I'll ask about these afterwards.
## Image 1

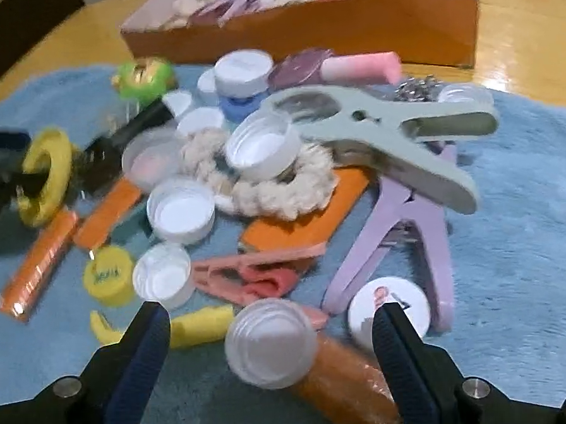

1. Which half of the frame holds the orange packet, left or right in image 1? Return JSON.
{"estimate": "left"}
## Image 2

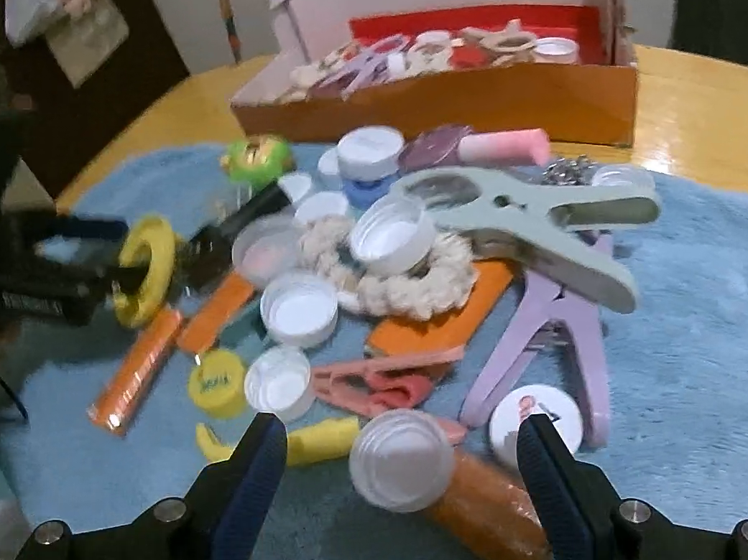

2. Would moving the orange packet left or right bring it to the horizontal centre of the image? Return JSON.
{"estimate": "right"}
